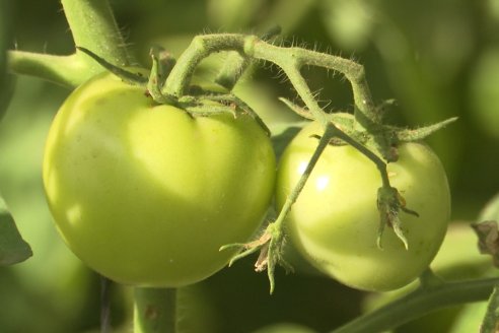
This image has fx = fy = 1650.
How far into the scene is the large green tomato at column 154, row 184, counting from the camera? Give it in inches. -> Approx. 17.9 inches
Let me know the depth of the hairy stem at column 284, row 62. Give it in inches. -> Approx. 18.1 inches
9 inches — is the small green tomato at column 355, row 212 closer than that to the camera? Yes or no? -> No
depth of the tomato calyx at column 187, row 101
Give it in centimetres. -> Approx. 46.6 centimetres
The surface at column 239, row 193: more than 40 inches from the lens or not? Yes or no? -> No
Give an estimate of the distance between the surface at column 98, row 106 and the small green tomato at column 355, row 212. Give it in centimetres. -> Approx. 7.8 centimetres
